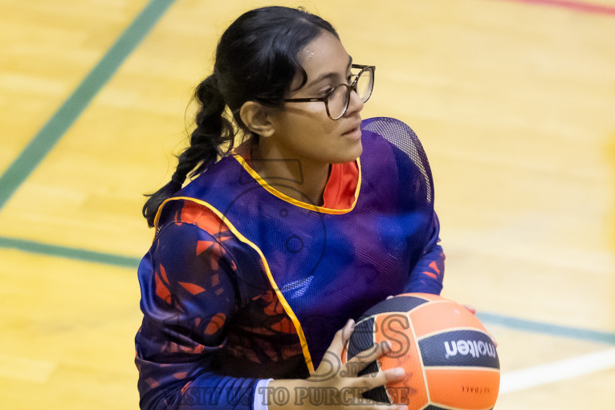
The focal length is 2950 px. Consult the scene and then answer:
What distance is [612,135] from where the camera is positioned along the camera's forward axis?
37.6ft

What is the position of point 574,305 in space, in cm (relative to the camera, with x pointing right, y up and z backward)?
(88, -33, -971)

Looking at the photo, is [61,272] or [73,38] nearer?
[61,272]

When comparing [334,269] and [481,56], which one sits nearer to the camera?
[334,269]

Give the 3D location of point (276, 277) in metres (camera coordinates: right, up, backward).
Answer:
(-0.05, -0.12, -5.03)

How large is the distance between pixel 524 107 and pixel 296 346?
21.8ft

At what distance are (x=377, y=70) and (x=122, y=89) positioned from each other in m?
1.08

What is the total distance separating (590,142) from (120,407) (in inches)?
124

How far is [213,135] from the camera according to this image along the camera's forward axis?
543 cm

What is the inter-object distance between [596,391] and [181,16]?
438 centimetres

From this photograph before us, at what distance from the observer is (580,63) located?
12310 millimetres

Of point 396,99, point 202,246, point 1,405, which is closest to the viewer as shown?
point 202,246

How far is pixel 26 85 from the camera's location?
39.1 ft

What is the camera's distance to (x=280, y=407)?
4887 millimetres

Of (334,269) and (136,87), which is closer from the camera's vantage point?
(334,269)

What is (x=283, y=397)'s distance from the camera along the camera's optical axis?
488 centimetres

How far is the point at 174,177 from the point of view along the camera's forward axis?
5384 millimetres

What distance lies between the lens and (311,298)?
510cm

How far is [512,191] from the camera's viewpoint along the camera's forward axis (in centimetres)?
1078

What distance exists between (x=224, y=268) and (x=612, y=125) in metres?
6.75

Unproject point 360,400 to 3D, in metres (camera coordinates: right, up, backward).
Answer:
(0.09, -0.32, -4.78)

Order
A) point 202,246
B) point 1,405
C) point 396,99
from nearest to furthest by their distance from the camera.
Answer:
1. point 202,246
2. point 1,405
3. point 396,99

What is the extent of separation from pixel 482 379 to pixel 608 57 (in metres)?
7.32
